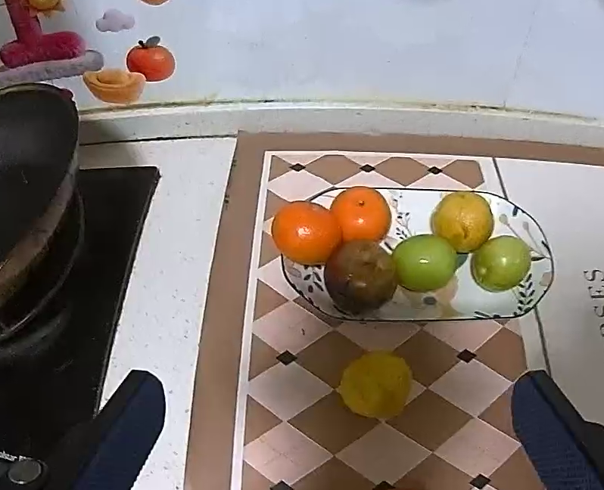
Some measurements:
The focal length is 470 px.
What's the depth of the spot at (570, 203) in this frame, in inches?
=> Around 20.2 in.
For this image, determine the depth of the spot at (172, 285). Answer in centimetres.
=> Its depth is about 46.7 cm.
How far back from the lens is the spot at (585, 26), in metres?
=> Its depth is about 0.433 m.
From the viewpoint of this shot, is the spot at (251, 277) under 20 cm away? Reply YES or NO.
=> NO.
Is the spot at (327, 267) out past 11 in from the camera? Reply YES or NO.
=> YES.
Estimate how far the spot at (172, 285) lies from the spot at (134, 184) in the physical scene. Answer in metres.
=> Roughly 0.161 m in a straight line.
